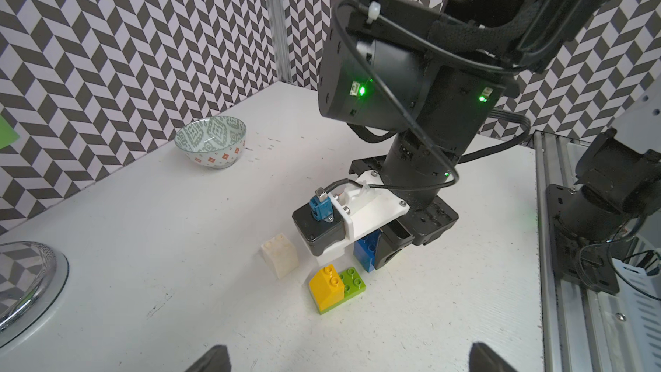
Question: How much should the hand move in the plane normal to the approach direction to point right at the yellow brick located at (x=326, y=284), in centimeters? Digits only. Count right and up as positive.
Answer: [-0.8, -10.6]

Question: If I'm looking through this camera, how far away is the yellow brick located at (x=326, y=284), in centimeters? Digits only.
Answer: 27.3

